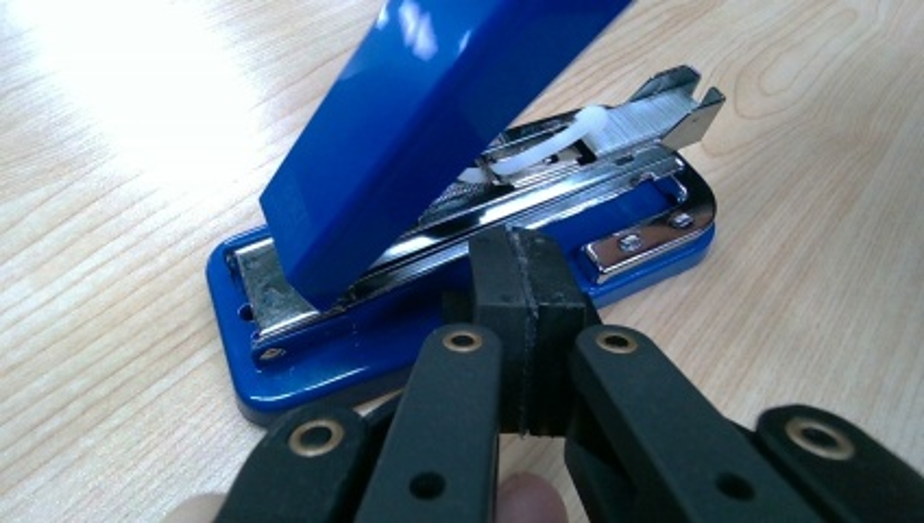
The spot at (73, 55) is 0 cm above the table.
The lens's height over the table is 11 cm.
